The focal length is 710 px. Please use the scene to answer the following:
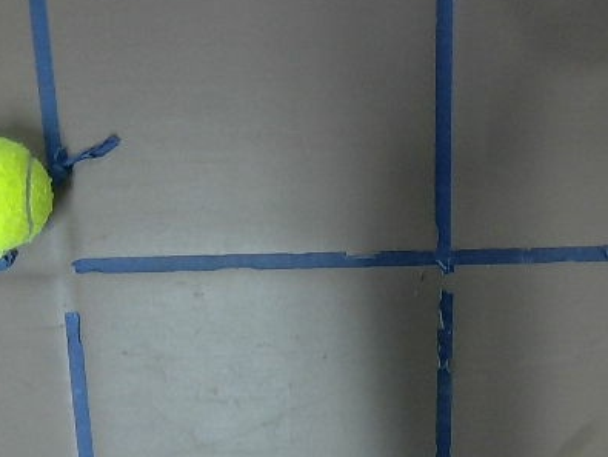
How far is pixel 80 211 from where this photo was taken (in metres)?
0.454

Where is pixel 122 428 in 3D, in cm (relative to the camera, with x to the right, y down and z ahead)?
(-12.1, 13.4, 47.4)

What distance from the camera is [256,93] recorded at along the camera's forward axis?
1.444ft

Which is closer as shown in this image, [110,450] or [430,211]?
[430,211]

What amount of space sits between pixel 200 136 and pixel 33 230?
112 mm

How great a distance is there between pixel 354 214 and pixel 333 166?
0.107ft

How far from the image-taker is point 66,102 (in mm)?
445

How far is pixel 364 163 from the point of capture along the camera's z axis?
0.444 m

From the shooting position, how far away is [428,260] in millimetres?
451

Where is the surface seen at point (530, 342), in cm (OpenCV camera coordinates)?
(14.8, 7.5, 45.6)

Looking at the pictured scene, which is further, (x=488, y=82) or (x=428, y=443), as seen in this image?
(x=428, y=443)

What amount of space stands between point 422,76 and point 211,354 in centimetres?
22.1

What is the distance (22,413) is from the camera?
0.475 metres

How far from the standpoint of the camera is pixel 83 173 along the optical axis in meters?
0.451

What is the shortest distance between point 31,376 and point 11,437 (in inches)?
1.84

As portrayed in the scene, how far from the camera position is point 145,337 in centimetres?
46.4

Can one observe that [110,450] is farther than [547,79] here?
Yes

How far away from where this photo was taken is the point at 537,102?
435 millimetres

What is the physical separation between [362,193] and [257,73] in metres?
0.096

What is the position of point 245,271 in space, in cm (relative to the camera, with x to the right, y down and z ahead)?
(-3.7, 2.8, 45.6)

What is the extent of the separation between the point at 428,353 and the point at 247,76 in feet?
0.686
